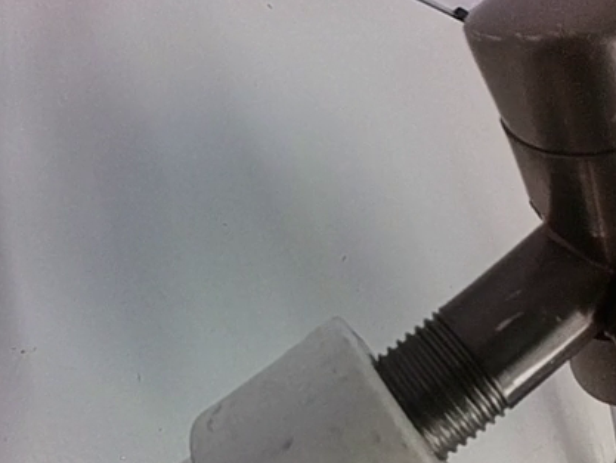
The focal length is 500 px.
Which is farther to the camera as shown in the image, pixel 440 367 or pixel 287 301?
pixel 287 301

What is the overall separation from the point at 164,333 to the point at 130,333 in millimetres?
19

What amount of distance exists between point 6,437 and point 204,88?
242 millimetres

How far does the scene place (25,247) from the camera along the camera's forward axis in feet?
0.70

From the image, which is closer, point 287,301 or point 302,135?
point 287,301

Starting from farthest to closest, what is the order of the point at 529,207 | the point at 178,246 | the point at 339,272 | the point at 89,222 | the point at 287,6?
1. the point at 529,207
2. the point at 287,6
3. the point at 339,272
4. the point at 178,246
5. the point at 89,222

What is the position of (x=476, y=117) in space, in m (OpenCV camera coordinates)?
(0.212, -0.144, 0.601)

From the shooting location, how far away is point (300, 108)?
0.38 meters

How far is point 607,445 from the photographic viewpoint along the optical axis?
0.59 meters

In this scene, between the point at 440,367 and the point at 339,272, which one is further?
the point at 339,272

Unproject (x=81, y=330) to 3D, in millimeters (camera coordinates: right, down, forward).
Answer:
(-107, 46, 218)

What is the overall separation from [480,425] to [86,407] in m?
0.20

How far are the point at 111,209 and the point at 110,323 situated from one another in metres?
0.06

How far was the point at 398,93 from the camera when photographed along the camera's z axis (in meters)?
0.49

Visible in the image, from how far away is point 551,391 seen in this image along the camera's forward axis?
505 millimetres

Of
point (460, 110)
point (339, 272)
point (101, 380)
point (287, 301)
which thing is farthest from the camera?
point (460, 110)

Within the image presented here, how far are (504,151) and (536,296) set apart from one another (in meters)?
0.61

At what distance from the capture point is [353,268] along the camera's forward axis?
0.35m

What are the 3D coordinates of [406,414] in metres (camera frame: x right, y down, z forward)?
(0.014, 0.024, 0.063)

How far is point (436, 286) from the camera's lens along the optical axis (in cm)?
41.3

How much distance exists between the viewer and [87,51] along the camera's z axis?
27.2 centimetres

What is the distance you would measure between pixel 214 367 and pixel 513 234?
42.0 cm

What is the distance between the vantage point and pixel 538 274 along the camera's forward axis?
0.220ft
